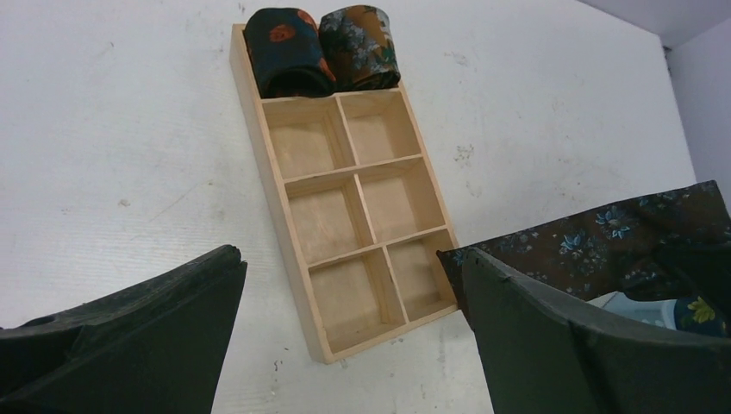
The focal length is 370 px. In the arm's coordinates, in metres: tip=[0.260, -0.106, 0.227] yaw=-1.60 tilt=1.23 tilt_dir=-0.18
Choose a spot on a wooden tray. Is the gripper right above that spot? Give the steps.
Wooden tray: pixel (353, 197)
Spot straight below the gripper: (264, 296)
Error right in the picture ≈ 0.074 m
Error up in the picture ≈ 0.098 m
Picture right, in the arm's axes = (cos(yaw), sin(yaw)) = (cos(-1.60), sin(-1.60)) = (-0.029, -1.000)
Picture up, in the arm's axes = (-sin(yaw), cos(yaw)) = (1.000, -0.029)
Move = error right × picture right + error up × picture up = 0.074 × (-0.029, -1.000) + 0.098 × (1.000, -0.029) = (0.096, -0.077) m
Target = tip + move = (0.260, -0.106) + (0.096, -0.077) = (0.356, -0.183) m
Length of the move = √(0.096² + (-0.077)²) = 0.123 m
Lined up (within 0.02 m)? 0.123 ≥ 0.02, so no
